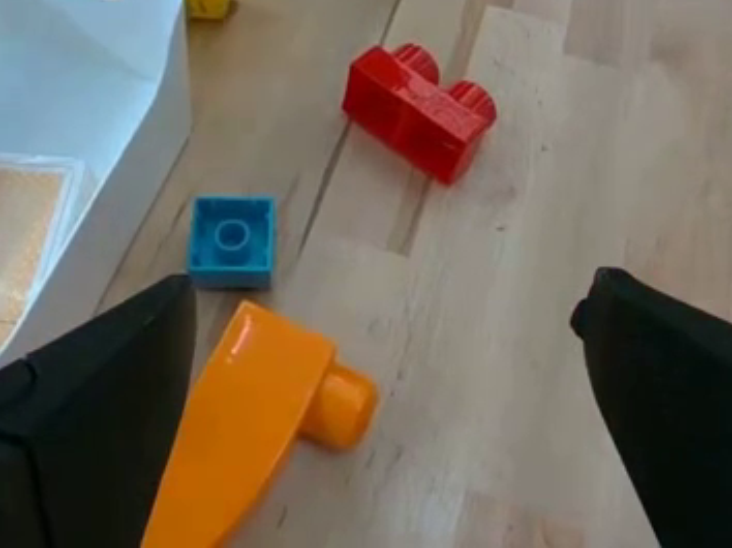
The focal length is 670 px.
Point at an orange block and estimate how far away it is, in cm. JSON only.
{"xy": [261, 410], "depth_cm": 22.1}
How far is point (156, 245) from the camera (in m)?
0.283
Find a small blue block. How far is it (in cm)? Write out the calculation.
Pixel: (230, 240)
Opposite edges: (231, 197), (231, 288)
Size in pixels = 288 - 197 = 91 px
True size ≈ 3.6 cm
Distance from the camera = focal length * true size / size in pixels = 670 * 3.6 / 91 = 26.5 cm
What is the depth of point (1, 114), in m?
0.308
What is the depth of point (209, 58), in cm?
33.4
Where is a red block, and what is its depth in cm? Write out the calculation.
Pixel: (416, 114)
Opposite edges: (354, 63), (476, 147)
Size in pixels = sqrt((476 - 354)^2 + (147 - 63)^2) = 148 px
True size ≈ 6.5 cm
Distance from the camera = focal length * true size / size in pixels = 670 * 6.5 / 148 = 29.4 cm
